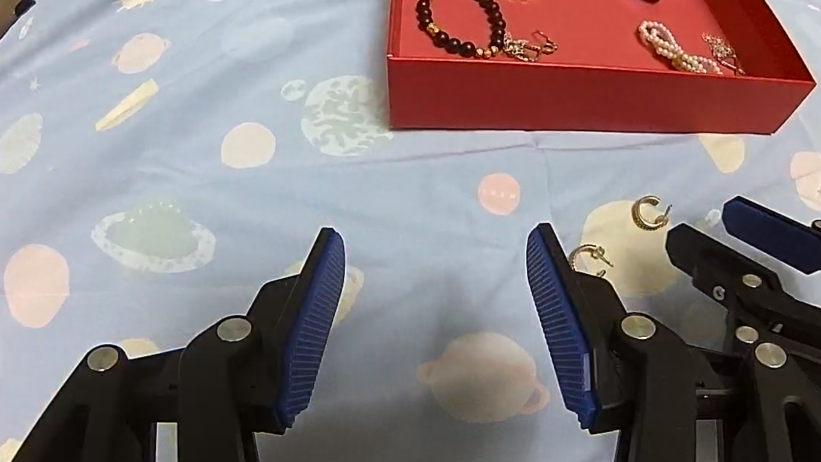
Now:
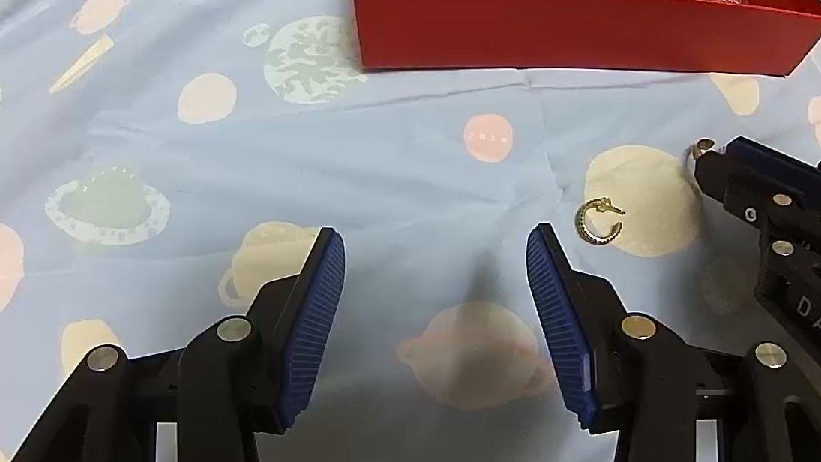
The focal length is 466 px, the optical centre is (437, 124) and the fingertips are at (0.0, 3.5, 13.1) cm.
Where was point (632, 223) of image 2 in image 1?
[619, 271]
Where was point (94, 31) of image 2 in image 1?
[136, 71]
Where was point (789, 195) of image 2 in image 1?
[760, 274]
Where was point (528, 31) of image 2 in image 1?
[537, 98]
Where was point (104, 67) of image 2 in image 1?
[151, 110]
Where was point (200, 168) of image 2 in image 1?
[242, 208]
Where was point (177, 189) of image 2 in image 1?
[221, 225]
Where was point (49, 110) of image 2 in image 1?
[95, 145]
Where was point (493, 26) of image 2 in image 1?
[507, 94]
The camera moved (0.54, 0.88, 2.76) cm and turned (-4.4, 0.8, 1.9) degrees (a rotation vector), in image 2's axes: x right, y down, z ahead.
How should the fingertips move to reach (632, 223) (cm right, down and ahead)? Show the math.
In image 1: (619, 271)
Lens distortion: too large to triangulate
Depth by eye ≈ 16.5 cm
Right of the camera ≈ 7.5 cm
Down from the camera ≈ 3.8 cm
Offset = (right, down, depth) − fingertips = (7.5, 3.8, 16.5) − (0.0, 3.5, 13.1) = (7.5, 0.3, 3.4) cm
If I closed now, would that point be between the fingertips? no
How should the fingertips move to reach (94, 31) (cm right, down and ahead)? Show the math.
In image 1: (136, 71)
Lens distortion: too large to triangulate
Depth by eye ≈ 20.8 cm
Right of the camera ≈ -19.6 cm
Down from the camera ≈ -5.3 cm
Offset = (right, down, depth) − fingertips = (-19.6, -5.3, 20.8) − (0.0, 3.5, 13.1) = (-19.6, -8.8, 7.7) cm
If I closed now, would that point be between the fingertips? no
